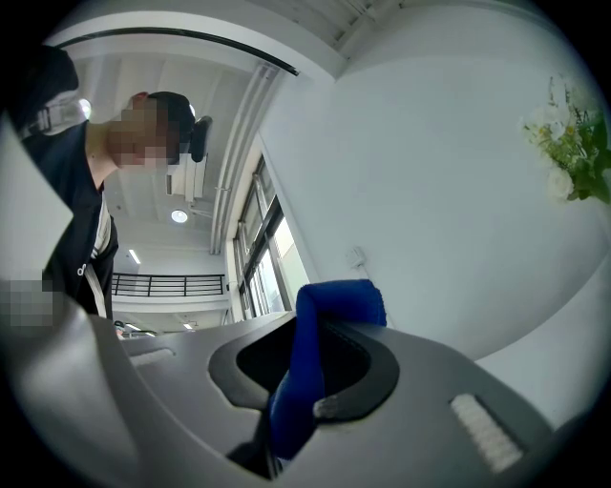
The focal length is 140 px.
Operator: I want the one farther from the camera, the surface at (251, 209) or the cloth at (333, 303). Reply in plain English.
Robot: I think the surface at (251, 209).
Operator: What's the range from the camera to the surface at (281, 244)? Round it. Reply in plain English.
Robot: 2.0 m or so.
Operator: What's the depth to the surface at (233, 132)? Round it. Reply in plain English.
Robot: I'd estimate 2.4 m.
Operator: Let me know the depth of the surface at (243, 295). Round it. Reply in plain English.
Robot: About 3.8 m.
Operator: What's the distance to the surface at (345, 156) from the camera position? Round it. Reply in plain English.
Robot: Roughly 0.7 m from the viewpoint.
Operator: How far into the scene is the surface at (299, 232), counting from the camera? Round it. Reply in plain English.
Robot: That's 1.0 m.
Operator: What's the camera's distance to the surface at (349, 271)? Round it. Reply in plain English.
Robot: Approximately 0.7 m.
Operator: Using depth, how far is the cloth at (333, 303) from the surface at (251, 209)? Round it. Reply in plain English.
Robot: 4.0 m or so.
